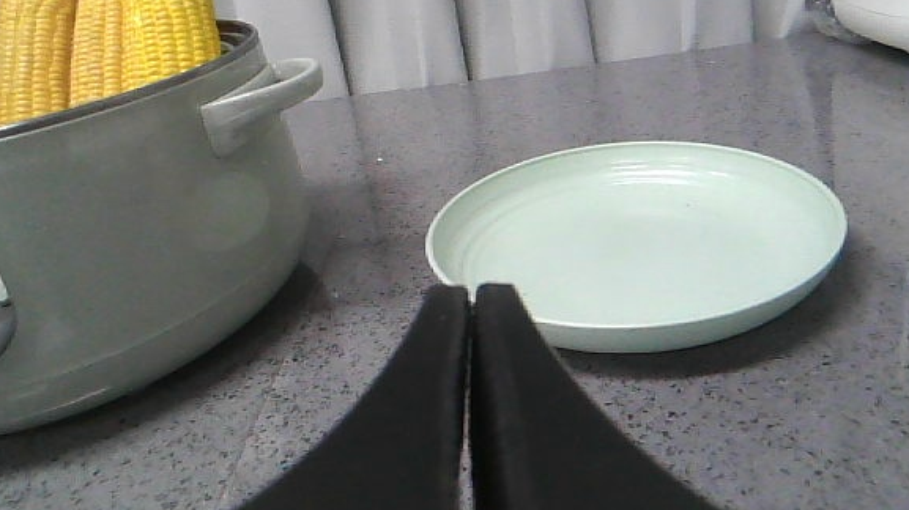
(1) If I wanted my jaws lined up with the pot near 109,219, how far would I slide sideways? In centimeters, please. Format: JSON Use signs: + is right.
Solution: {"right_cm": -14}
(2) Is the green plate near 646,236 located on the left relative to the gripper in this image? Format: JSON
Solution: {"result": false}
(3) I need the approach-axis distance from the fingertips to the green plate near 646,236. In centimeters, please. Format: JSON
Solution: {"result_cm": 26}
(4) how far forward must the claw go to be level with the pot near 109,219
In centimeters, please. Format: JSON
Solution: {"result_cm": 18}
